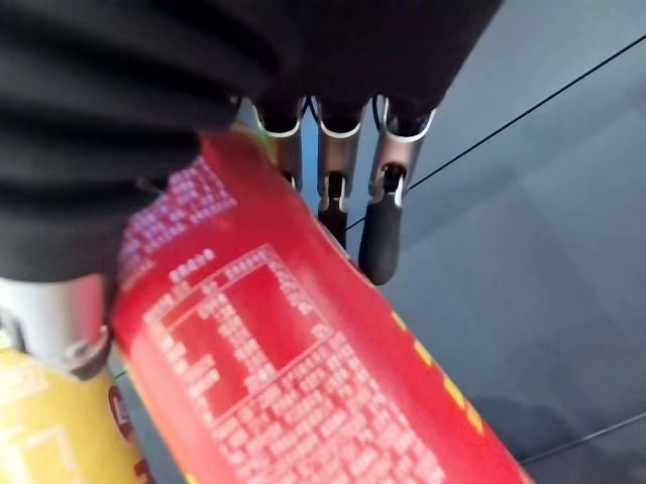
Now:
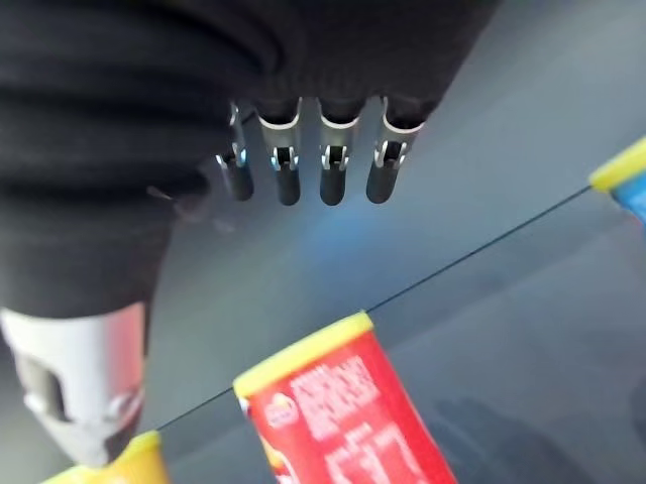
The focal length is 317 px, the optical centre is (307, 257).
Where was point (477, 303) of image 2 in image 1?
[483, 209]
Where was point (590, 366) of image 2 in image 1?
[611, 269]
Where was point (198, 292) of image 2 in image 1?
hidden
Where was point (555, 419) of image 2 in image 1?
[569, 330]
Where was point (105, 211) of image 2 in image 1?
on the gripper
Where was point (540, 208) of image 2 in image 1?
[558, 95]
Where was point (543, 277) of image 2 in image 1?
[559, 174]
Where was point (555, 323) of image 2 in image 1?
[572, 223]
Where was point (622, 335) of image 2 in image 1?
out of view
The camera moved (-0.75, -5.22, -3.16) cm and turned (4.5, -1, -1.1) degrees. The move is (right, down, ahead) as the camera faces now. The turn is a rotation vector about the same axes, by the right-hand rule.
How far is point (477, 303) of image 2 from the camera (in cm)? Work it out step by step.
Match in image 1: (483, 209)
Lens distortion: small
With the camera's turn undone = (483, 209) rotated by (-4.5, 1, 1.1) degrees = (489, 237)
Parallax in y = 237 − 303 = -66 px
Pixels from centre = 237 − 257 = -20 px
Depth = (focal length × move down − pixels from centre × move ahead) ÷ parallax = (317 × (-5.22) − (-20) × (-3.16)) ÷ (-66) = (-1654.74 − 63.2) ÷ (-66) = -1717.94 ÷ (-66) = 26.0 cm
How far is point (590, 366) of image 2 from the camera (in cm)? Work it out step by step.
Match in image 1: (611, 269)
Lens distortion: small
With the camera's turn undone = (611, 269) rotated by (-4.5, 1, 1.1) degrees = (623, 301)
Parallax in y = 301 − 366 = -65 px
Pixels from centre = 301 − 257 = 44 px
Depth = (focal length × move down − pixels from centre × move ahead) ÷ parallax = (317 × (-5.22) − 44 × (-3.16)) ÷ (-65) = (-1654.74 − (-139.04)) ÷ (-65) = -1515.7 ÷ (-65) = 23.3 cm
